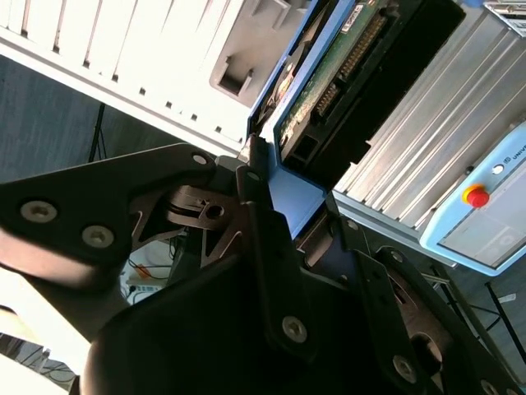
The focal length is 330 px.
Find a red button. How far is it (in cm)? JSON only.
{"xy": [477, 197], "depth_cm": 49.5}
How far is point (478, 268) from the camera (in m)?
0.611
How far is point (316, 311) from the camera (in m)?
0.081
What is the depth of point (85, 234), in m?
0.068
